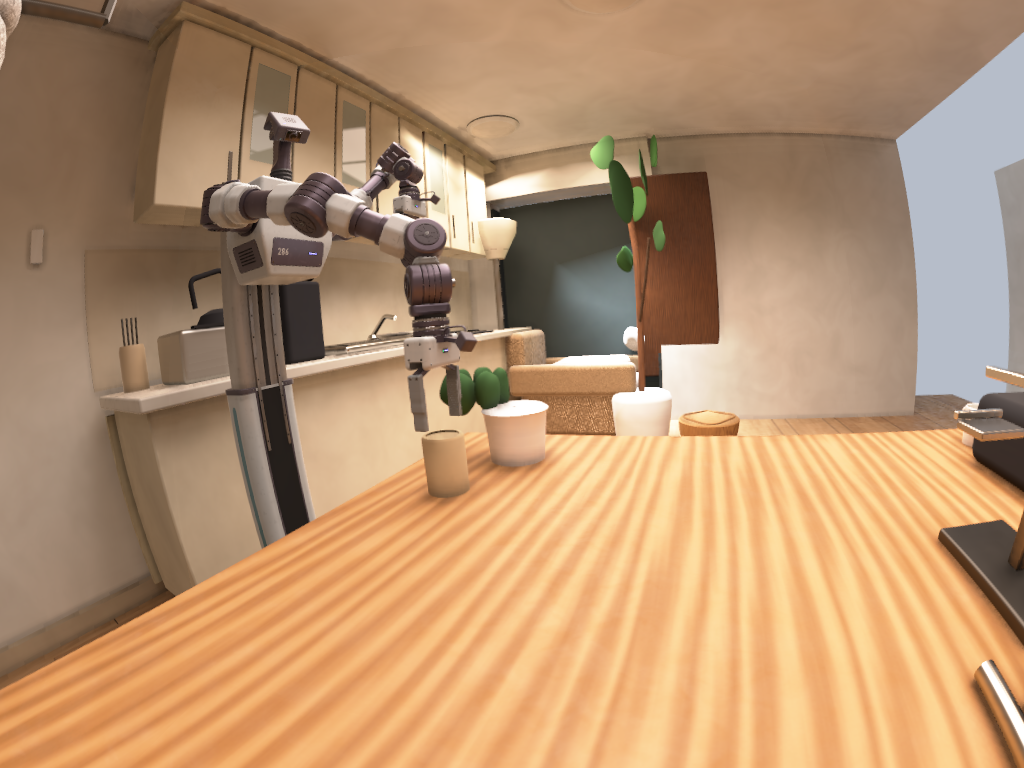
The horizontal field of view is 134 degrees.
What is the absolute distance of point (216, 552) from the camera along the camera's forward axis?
126.9cm

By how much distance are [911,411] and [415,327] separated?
15.125 ft

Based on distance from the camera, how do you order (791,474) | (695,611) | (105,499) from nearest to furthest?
(695,611)
(791,474)
(105,499)

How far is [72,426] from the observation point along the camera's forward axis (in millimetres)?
1115

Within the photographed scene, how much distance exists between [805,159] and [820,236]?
0.74 metres

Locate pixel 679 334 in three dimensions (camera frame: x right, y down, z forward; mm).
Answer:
(1519, -449, 3744)

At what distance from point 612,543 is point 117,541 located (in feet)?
6.67

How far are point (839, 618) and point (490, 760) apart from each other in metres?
0.35

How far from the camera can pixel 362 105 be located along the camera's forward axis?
2226 mm

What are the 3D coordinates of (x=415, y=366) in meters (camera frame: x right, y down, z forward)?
(-0.159, -0.029, 0.705)

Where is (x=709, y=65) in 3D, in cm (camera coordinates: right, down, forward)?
(129.8, -209.3, 212.5)

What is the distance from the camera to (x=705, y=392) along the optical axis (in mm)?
3751

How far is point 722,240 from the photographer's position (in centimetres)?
345.7

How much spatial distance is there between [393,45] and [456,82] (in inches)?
24.51

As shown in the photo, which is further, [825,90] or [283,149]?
[825,90]

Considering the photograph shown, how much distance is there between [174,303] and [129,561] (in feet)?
3.96

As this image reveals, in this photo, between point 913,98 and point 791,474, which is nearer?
point 791,474

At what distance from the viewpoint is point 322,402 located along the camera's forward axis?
6.083 ft

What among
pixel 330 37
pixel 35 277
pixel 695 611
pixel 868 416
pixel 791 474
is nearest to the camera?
pixel 695 611

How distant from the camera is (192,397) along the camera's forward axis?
117.0cm

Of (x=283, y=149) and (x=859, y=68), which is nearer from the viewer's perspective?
(x=283, y=149)

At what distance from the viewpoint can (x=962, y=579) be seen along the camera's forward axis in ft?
0.87

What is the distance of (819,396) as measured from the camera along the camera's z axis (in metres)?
3.33
